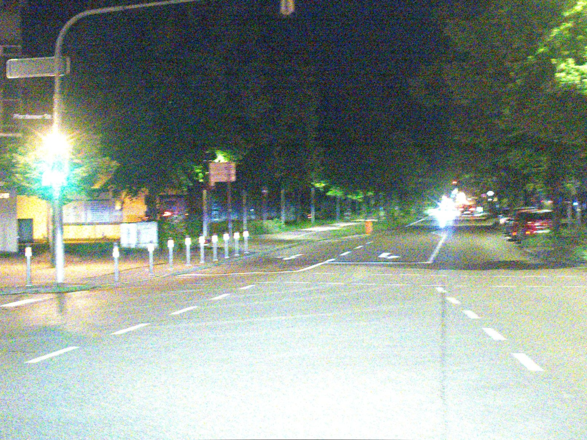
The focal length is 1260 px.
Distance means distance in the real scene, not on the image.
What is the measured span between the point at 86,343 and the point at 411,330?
439cm

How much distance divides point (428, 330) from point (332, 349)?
2.80 metres

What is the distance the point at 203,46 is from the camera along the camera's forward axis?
53.2 m

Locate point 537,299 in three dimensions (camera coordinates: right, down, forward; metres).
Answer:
(4.39, 1.43, 22.66)

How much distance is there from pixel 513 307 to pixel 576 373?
8.70m

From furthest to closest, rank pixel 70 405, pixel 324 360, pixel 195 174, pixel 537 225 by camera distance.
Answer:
1. pixel 195 174
2. pixel 537 225
3. pixel 324 360
4. pixel 70 405

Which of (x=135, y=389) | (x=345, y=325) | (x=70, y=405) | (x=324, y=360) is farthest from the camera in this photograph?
(x=345, y=325)

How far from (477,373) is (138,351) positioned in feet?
12.6

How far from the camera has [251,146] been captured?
176 feet

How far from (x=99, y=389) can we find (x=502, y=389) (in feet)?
11.5

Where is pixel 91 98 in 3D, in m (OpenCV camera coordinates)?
(-8.66, -5.20, 53.85)

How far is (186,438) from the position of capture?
28.0 feet

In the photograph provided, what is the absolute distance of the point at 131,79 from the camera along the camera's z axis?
54.1 m

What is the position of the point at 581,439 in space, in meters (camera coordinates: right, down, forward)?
(1.94, 1.47, 8.48)

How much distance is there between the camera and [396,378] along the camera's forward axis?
38.1ft

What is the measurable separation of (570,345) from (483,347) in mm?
1122

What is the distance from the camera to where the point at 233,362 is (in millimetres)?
12763

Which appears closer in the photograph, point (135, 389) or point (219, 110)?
point (135, 389)

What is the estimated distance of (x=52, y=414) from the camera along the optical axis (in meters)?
9.41

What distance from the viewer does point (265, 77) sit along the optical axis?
55251mm

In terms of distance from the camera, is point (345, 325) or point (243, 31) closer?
point (345, 325)

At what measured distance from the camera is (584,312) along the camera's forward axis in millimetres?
19665

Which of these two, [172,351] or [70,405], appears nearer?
[70,405]
